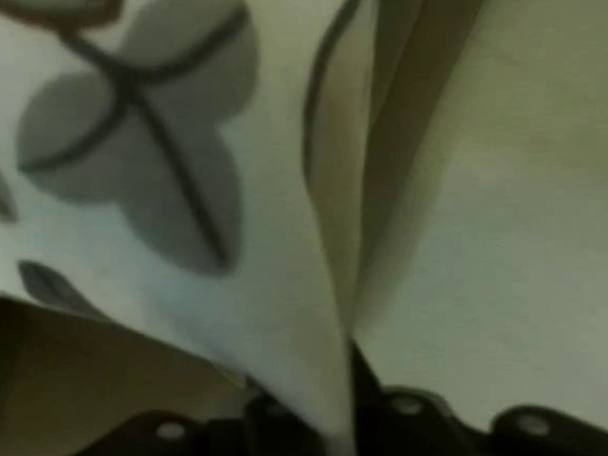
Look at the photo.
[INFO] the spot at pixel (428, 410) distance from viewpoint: 0.13 meters.
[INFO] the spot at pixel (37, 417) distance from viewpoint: 0.59 meters.
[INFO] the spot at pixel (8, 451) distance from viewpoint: 0.58 meters.
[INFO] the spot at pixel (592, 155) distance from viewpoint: 0.51 meters.
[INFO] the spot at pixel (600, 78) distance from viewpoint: 0.50 meters.
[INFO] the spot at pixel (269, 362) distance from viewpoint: 0.13 meters.
